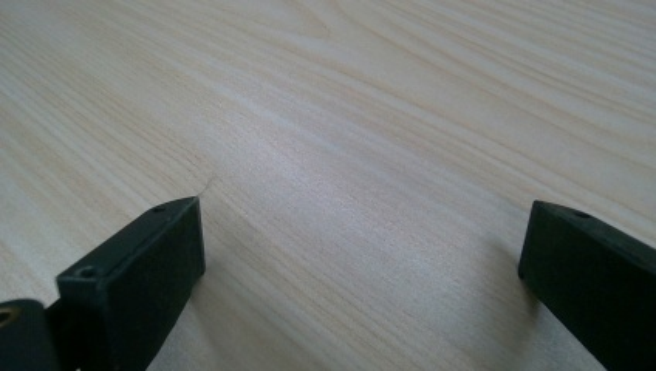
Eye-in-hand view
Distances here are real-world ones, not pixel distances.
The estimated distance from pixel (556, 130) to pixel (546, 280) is 7 cm.
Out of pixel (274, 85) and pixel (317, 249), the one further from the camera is pixel (274, 85).
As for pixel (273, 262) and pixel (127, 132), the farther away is pixel (127, 132).
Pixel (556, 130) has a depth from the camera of 12 cm.
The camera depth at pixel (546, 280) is 8 cm.
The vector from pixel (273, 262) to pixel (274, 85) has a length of 7 cm.
